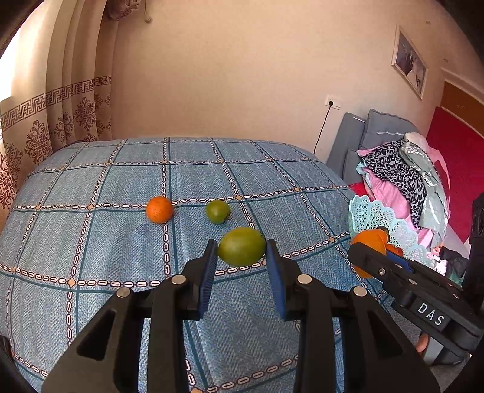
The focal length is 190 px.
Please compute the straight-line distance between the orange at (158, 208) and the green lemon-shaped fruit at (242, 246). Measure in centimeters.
About 16.6 centimeters, straight-line.
